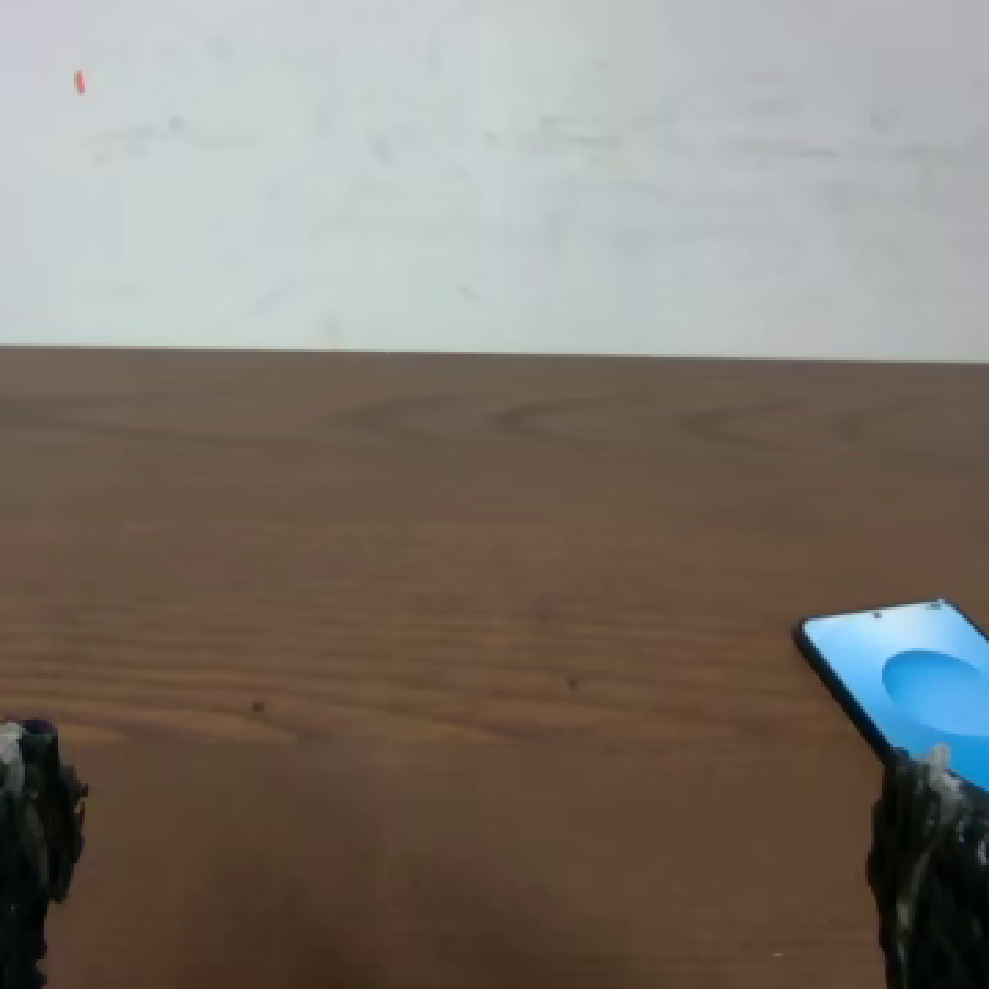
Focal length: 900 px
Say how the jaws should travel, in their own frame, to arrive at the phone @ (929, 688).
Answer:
169 millimetres right, 141 millimetres down, 199 millimetres forward
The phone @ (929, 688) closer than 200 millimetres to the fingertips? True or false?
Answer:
false
